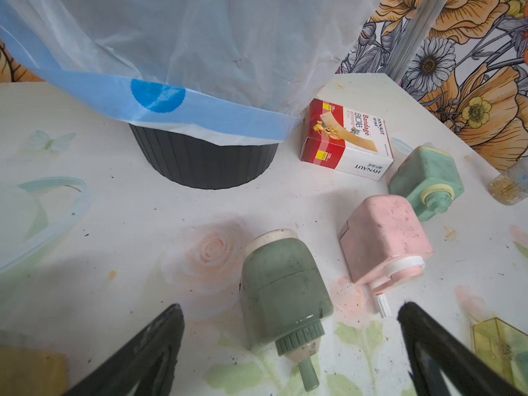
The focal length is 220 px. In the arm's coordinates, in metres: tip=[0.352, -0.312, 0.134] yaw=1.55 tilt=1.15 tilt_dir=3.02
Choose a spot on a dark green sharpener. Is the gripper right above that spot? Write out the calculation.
Dark green sharpener: at (287, 284)
Going straight down, the gripper lands at: (275, 336)
Gap right in the picture ~ 0.005 m
Gap up in the picture ~ 0.026 m
Picture right, in the arm's axes = (cos(yaw), sin(yaw)) = (cos(1.55), sin(1.55)) = (0.021, 1.000)
Picture up, in the arm's axes = (-sin(yaw), cos(yaw)) = (-1.000, 0.021)
Move = gap right * picture right + gap up * picture up = 0.005 * (0.021, 1.000) + 0.026 * (-1.000, 0.021) = (-0.026, 0.006) m
Target = tip + move = (0.352, -0.312) + (-0.026, 0.006) = (0.326, -0.306) m
Distance to move = sqrt((-0.026)**2 + 0.006**2) = 0.027 m
Lined up (within 0.02 m)? 0.027 >= 0.02, so no
